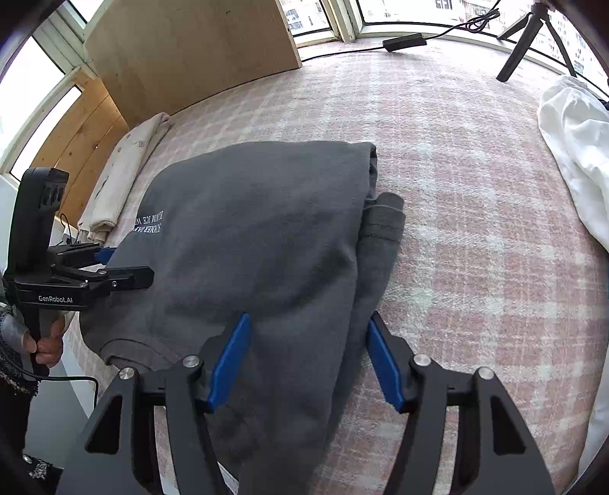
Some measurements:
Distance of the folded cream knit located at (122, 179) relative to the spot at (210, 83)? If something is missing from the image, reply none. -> 255 millimeters
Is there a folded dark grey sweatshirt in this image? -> yep
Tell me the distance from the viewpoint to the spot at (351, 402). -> 108 millimeters
